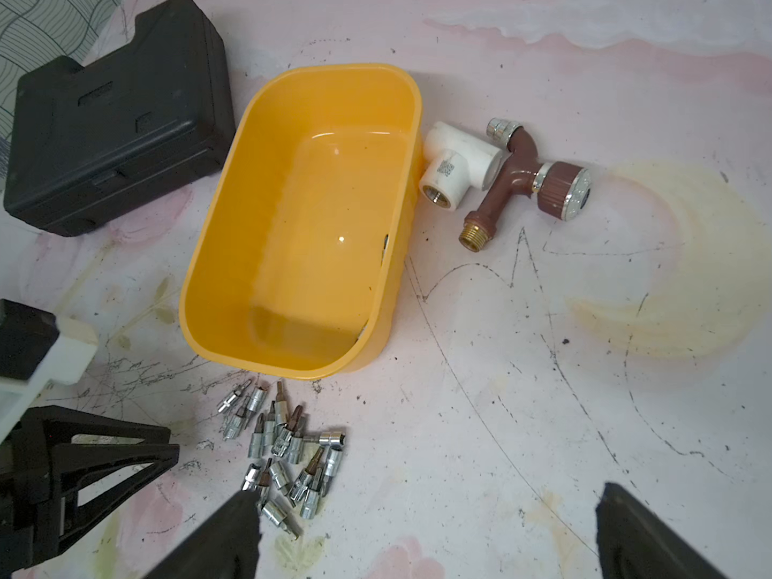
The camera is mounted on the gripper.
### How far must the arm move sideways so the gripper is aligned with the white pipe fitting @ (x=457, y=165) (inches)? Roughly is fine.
Estimate: 1 inch right.

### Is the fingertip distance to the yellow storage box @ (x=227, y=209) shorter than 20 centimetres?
No

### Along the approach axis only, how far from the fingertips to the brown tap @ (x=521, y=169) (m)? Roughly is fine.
I'd say 0.24 metres.

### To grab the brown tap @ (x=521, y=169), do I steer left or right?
I'd say right.

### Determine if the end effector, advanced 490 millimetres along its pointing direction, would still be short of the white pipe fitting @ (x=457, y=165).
No

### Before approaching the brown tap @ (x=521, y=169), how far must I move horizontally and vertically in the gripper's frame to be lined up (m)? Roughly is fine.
It's 0.08 metres to the right and 0.05 metres up.

